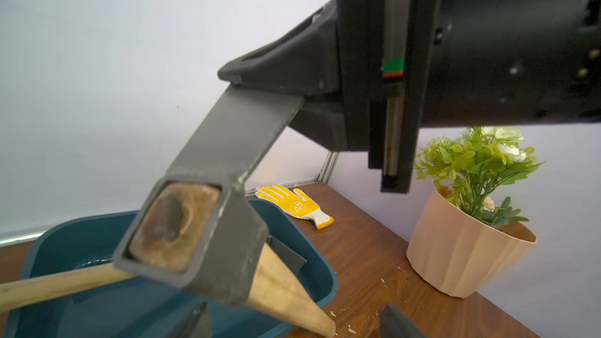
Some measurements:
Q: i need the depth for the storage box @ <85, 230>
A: Roughly 30.3 centimeters.
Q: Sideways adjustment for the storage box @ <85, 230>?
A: Left: 27.8 centimeters.
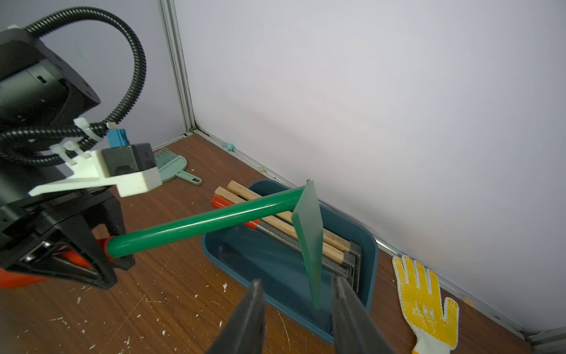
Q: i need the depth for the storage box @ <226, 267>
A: Roughly 38.5 centimeters.
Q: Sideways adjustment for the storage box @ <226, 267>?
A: Left: 13.6 centimeters.
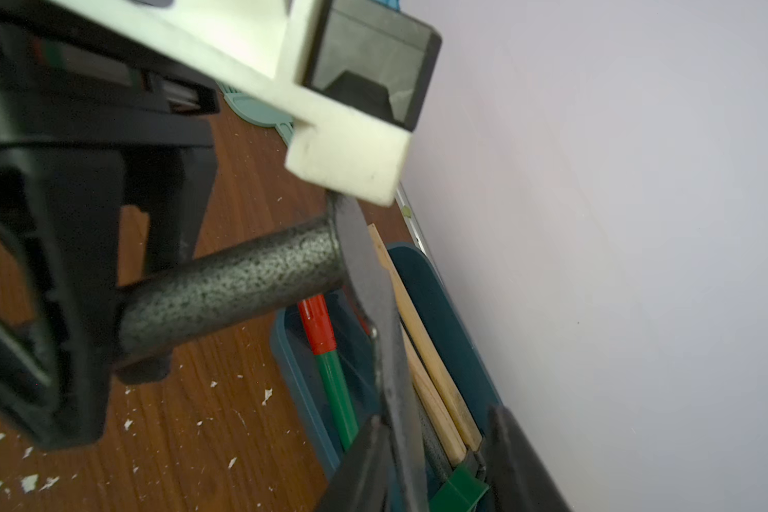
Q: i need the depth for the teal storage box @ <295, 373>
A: Roughly 34.9 centimeters.
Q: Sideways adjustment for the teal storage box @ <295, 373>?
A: Left: 14.1 centimeters.
